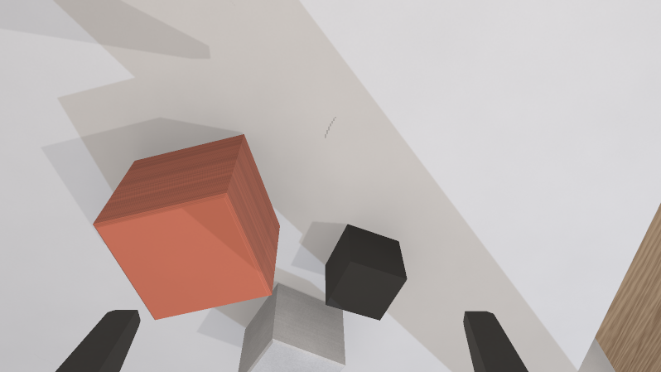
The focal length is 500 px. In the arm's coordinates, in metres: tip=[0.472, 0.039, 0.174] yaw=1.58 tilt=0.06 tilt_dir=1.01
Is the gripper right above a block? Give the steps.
Block: at (193, 229)
Where the gripper would land: (310, 109)
Offset right in the image ≈ -0.043 m
Offset up in the image ≈ -0.026 m
Image right, in the arm's axes = (cos(yaw), sin(yaw)) = (cos(1.58), sin(1.58)) = (-0.009, 1.000)
Image up, in the arm's axes = (-sin(yaw), cos(yaw)) = (-1.000, -0.009)
Move = offset right × image right + offset up × image up = -0.043 × (-0.009, 1.000) + (-0.026) × (-1.000, -0.009) = (0.026, -0.043) m
New position = tip + move = (0.472, 0.039) + (0.026, -0.043) = (0.498, -0.004) m
Distance to move = √(0.026² + (-0.043)²) = 0.050 m
Lined up (within 0.02 m)? 0.050 ≥ 0.02, so no
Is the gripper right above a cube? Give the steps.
Cube: at (364, 272)
Where the gripper would land: (310, 109)
Offset right in the image ≈ 0.023 m
Offset up in the image ≈ -0.069 m
Image right, in the arm's axes = (cos(yaw), sin(yaw)) = (cos(1.58), sin(1.58)) = (-0.009, 1.000)
Image up, in the arm's axes = (-sin(yaw), cos(yaw)) = (-1.000, -0.009)
Move = offset right × image right + offset up × image up = 0.023 × (-0.009, 1.000) + (-0.069) × (-1.000, -0.009) = (0.069, 0.024) m
New position = tip + move = (0.472, 0.039) + (0.069, 0.024) = (0.541, 0.063) m
Distance to move = √(0.069² + 0.024²) = 0.073 m
Lined up (within 0.02 m)? 0.073 ≥ 0.02, so no
